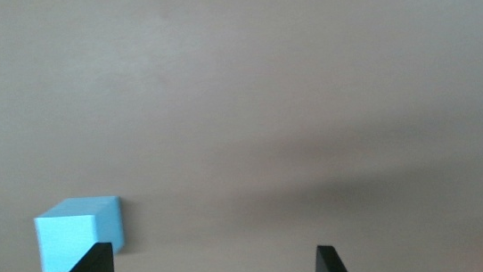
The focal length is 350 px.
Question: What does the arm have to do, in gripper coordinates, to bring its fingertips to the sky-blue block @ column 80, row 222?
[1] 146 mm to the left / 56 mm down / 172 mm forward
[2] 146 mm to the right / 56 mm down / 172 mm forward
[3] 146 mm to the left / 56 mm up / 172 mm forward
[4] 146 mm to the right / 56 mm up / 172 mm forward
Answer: 1

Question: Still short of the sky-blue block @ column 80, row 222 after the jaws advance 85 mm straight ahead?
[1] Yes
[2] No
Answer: 1

